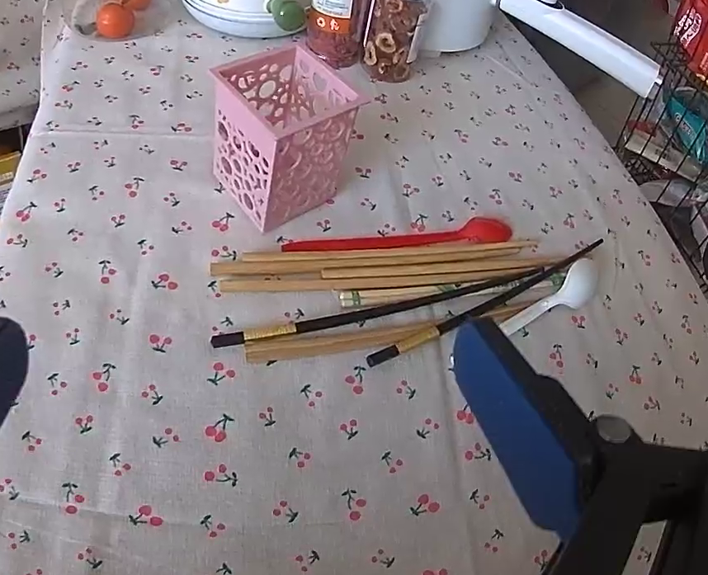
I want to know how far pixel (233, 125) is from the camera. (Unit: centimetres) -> 30.8
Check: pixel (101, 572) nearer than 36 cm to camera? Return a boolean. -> True
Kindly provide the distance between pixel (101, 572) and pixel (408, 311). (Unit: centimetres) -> 24.5
